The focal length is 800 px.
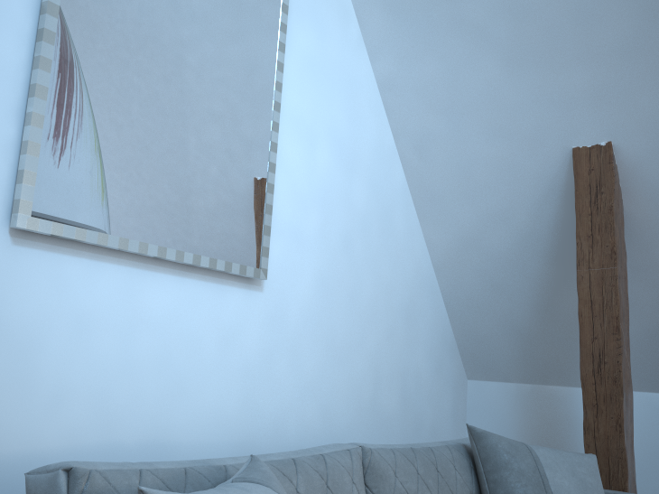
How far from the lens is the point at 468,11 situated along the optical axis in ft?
9.96

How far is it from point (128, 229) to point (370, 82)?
1525mm

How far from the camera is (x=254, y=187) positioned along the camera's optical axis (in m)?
2.62

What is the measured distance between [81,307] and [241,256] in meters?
0.62

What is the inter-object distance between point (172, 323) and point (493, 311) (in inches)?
73.3

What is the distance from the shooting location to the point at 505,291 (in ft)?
12.0

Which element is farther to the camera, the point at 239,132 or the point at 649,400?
the point at 649,400

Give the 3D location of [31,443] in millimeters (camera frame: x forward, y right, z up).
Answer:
(1932, -719, -474)

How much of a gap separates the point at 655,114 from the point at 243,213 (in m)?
1.55

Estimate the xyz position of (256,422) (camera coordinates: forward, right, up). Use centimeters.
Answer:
(265, -24, -58)

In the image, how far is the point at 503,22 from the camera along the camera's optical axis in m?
3.00

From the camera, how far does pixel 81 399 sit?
2.06 meters

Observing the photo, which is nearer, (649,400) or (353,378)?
(353,378)

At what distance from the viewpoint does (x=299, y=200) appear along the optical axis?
9.48 feet

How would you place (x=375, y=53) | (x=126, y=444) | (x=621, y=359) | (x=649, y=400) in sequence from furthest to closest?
(x=649, y=400) → (x=375, y=53) → (x=621, y=359) → (x=126, y=444)

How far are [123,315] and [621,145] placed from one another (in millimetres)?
1960

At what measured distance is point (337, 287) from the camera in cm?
308

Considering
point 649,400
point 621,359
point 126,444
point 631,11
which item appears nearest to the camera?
point 126,444

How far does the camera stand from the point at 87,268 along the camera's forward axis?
2.08m

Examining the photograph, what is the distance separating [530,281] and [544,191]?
0.46 metres

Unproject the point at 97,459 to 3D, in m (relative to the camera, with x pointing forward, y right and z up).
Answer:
(2.10, -0.61, -0.55)

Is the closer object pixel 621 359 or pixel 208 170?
pixel 208 170

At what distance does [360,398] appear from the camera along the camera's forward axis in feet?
10.5
